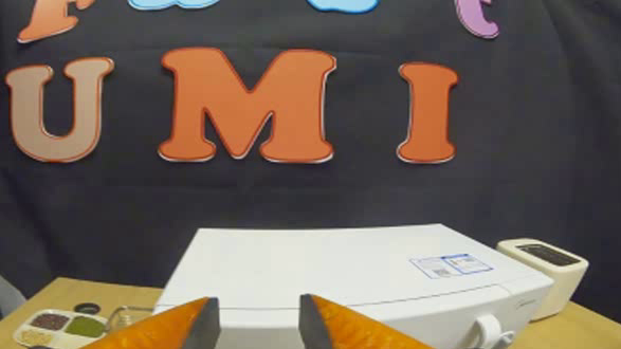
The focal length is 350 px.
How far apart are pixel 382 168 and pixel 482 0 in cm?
72.1

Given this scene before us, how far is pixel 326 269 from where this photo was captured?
39.2 cm

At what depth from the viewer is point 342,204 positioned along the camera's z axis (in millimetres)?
748

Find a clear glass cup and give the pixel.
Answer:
[131,317]

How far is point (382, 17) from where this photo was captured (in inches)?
29.53

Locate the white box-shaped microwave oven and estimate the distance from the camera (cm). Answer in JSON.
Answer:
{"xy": [354, 282], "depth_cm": 35.4}

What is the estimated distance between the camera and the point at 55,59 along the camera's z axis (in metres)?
0.598

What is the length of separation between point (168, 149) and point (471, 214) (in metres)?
0.761

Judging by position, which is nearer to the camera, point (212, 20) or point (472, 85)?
point (212, 20)

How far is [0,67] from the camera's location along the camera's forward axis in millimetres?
569

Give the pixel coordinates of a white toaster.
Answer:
(545, 262)

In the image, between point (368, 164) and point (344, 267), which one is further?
point (368, 164)

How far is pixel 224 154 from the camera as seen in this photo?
694 mm

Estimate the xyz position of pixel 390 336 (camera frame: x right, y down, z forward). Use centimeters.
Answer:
(3.3, 6.9, 11.3)

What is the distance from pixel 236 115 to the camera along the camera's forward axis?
68.5cm

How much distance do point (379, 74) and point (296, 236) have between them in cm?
47.1

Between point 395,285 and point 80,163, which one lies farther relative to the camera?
point 80,163

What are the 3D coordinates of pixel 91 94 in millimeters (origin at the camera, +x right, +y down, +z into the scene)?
(-485, -206, 624)

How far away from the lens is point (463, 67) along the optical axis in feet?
2.637

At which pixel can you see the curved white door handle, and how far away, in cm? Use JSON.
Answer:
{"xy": [485, 331], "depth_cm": 27.4}

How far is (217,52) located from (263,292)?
579mm
